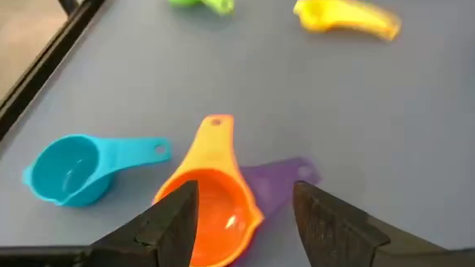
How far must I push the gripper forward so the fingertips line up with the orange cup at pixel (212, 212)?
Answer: 9.5 cm.
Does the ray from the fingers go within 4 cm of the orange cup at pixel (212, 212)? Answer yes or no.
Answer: No.
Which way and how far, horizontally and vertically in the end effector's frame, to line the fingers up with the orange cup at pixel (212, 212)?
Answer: 1.8 cm left / 7.3 cm down.
